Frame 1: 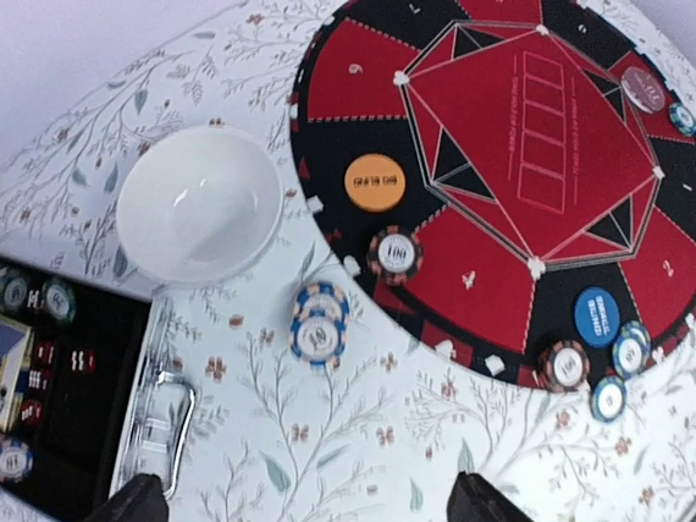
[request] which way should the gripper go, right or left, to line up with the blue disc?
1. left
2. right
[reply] 2.
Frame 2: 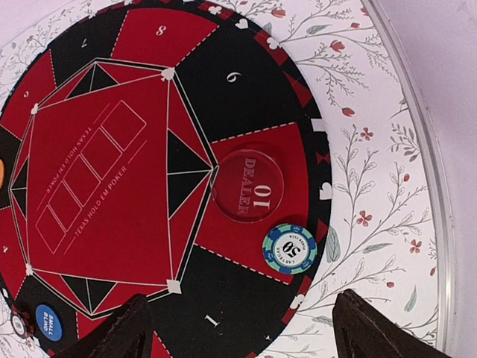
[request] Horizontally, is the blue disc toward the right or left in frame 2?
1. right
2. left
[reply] 2.
